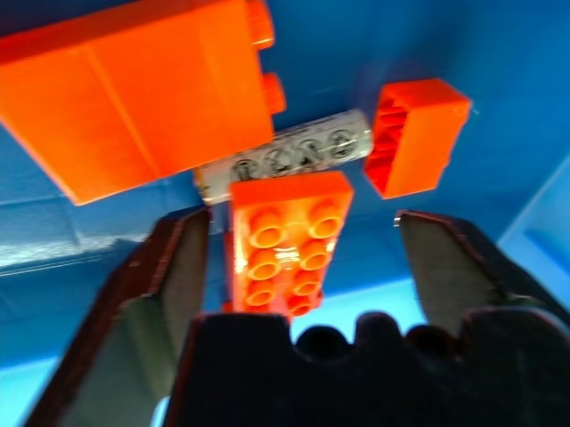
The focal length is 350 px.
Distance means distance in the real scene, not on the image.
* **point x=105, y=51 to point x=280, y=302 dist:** 94 mm
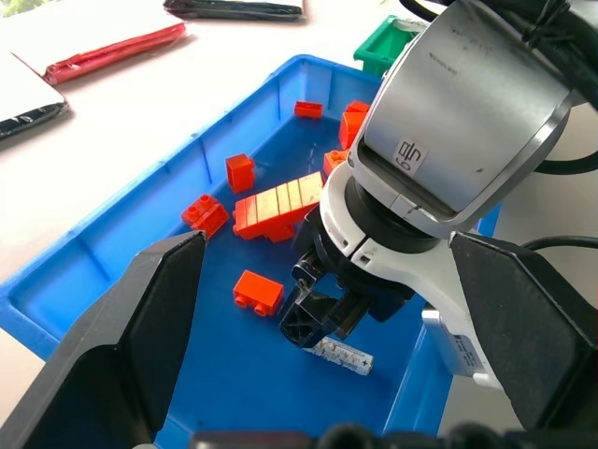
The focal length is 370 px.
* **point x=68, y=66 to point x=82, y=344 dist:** 462 mm
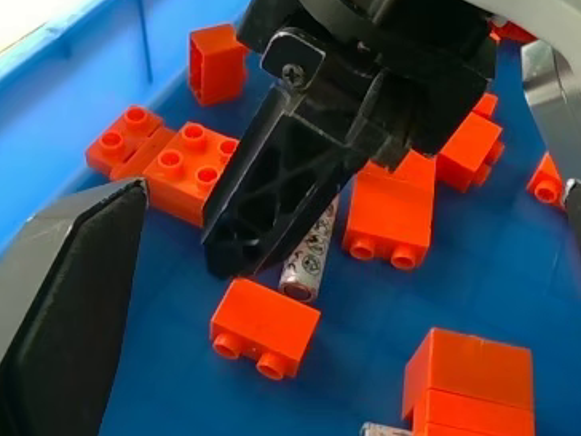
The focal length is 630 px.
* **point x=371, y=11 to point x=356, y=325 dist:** 104 mm
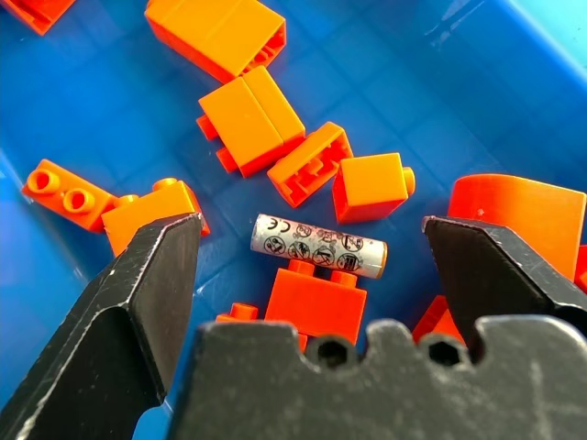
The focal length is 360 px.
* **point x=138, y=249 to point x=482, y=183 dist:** 109 mm
